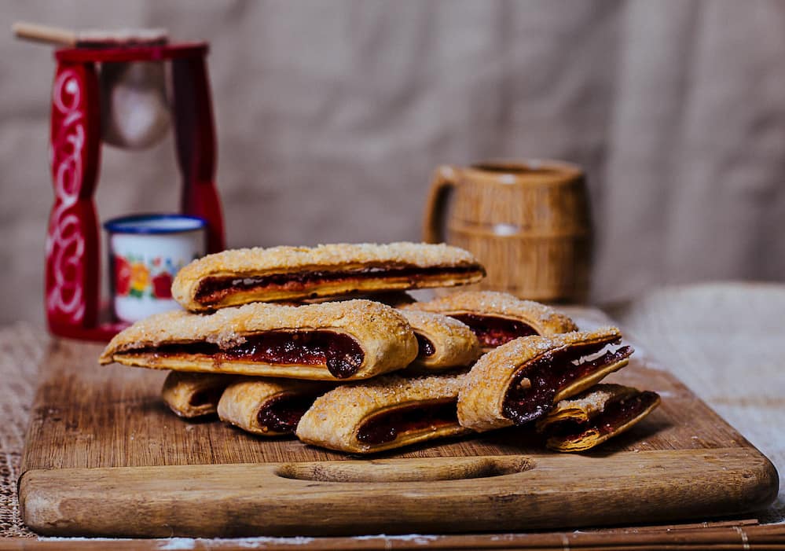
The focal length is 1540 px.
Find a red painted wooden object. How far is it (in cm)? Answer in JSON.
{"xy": [84, 166], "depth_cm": 93.2}
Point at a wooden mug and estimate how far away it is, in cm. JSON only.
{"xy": [518, 225], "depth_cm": 100.6}
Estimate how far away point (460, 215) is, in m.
1.037
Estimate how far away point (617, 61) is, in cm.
126.7
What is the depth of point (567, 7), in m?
1.245
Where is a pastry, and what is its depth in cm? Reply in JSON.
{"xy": [271, 340], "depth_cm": 74.3}
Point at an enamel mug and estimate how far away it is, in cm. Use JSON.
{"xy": [150, 260], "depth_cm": 91.5}
